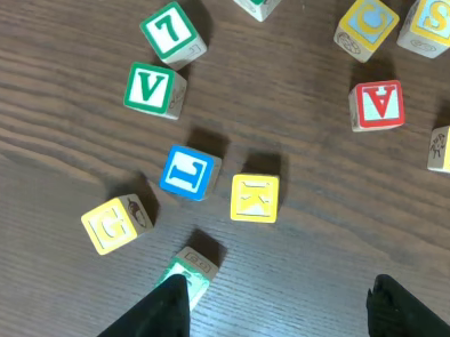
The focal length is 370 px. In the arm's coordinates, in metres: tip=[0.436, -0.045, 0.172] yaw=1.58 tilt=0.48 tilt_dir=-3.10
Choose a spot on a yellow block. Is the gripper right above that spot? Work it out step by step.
Yellow block: pixel (254, 200)
Spot straight below the gripper: (277, 221)
Gap right in the image ≈ -0.015 m
Gap up in the image ≈ 0.014 m
Image right, in the arm's axes = (cos(yaw), sin(yaw)) = (cos(1.58), sin(1.58)) = (-0.009, 1.000)
Image up, in the arm's axes = (-sin(yaw), cos(yaw)) = (-1.000, -0.009)
Move = gap right · image right + gap up · image up = -0.015 · (-0.009, 1.000) + 0.014 · (-1.000, -0.009) = (-0.014, -0.015) m
Goal = tip + move = (0.436, -0.045) + (-0.014, -0.015) = (0.422, -0.060) m
Length of the move = √((-0.014)² + (-0.015)²) = 0.021 m
Lined up (within 0.02 m)? 0.021 ≥ 0.02, so no
